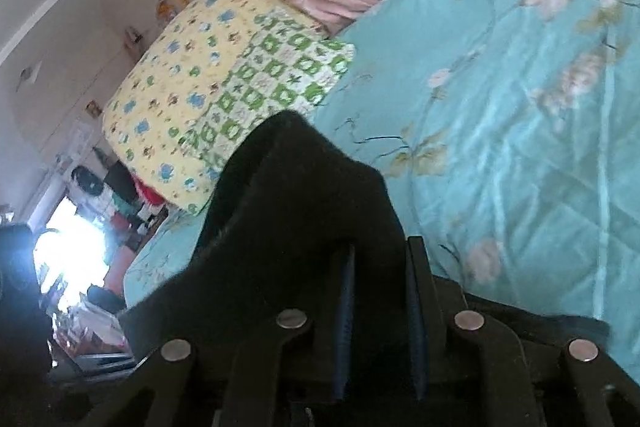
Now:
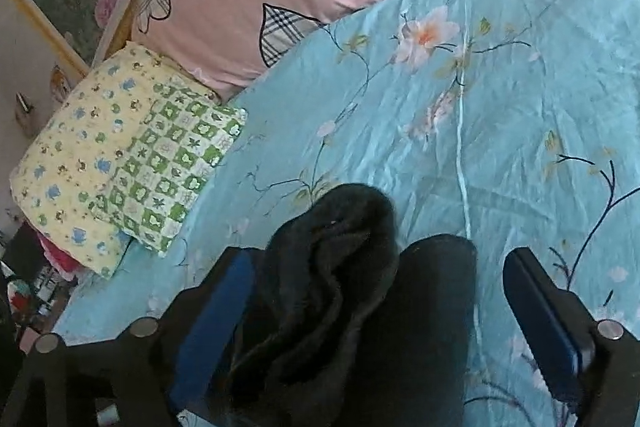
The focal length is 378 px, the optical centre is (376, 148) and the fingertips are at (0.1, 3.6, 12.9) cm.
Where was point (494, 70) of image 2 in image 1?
out of view
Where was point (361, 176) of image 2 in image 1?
[473, 148]
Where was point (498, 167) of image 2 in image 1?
out of view
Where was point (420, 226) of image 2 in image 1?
[538, 245]
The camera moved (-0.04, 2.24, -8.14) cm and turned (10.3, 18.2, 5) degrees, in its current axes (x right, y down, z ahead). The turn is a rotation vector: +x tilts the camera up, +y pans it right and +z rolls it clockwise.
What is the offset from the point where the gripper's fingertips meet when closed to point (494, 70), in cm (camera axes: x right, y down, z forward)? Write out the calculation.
Same point in image 1: out of view, so can't triangulate
Estimated depth ≈ 31.9 cm
Right of the camera ≈ 10.5 cm
Down from the camera ≈ -6.9 cm
From the fingertips = (right, down, depth) − fingertips = (10.5, -6.9, 31.9) − (0.1, 3.6, 12.9) = (10.4, -10.5, 19.0) cm
Between the fingers? no
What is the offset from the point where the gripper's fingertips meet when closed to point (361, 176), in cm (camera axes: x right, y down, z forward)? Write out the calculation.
Same point in image 1: (473, 148)
Lens distortion: small
Without the rotation = (473, 148) rotated by (-10.3, -18.2, -5) degrees = (354, 213)
Shift in y = 213 − 176 = 37 px
Pixels from centre = 213 − 148 = 65 px
Depth = (focal length × move down − pixels from centre × move ahead) / shift = (378 × 2.24 − 65 × (-8.14)) / 37 = (846.72 − (-529.1)) / 37 = 1375.82 / 37 = 37.2 cm
Right of the camera = (x − centre x) × depth / focal length = (361 − 376) × 37.2 / 378 = -1.5 cm
Down from the camera = (y − centre y) × depth / focal length = (176 − 148) × 37.2 / 378 = 2.8 cm
From the fingertips = (right, down, depth) − fingertips = (-1.5, 2.8, 37.2) − (0.1, 3.6, 12.9) = (-1.6, -0.8, 24.3) cm
Between the fingers? no
